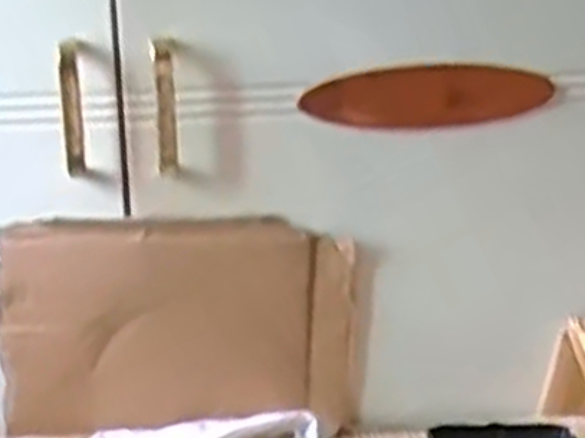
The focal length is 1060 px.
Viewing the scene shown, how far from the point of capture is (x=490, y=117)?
841 millimetres

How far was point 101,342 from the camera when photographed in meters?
0.841

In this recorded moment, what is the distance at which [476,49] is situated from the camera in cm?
102.3

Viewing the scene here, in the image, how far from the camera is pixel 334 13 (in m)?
1.038

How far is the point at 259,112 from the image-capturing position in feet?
2.678

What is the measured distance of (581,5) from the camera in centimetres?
95.8

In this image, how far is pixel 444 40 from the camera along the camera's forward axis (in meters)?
1.029

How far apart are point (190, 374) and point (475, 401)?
0.248 m

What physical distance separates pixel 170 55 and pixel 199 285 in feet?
0.578

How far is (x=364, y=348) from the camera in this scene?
2.888 ft

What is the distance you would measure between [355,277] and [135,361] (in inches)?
7.48

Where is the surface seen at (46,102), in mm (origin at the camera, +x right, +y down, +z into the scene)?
(-196, -93, 845)

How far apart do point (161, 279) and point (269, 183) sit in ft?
0.371

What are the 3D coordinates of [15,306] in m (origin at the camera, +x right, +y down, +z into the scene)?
(-0.218, 0.069, 0.832)

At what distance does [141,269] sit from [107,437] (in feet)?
0.485

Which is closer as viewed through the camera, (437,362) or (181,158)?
(181,158)

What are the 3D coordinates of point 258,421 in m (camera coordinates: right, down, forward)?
(-0.028, 0.162, 0.846)

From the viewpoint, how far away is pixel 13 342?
0.845 m

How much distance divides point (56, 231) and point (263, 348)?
186 millimetres
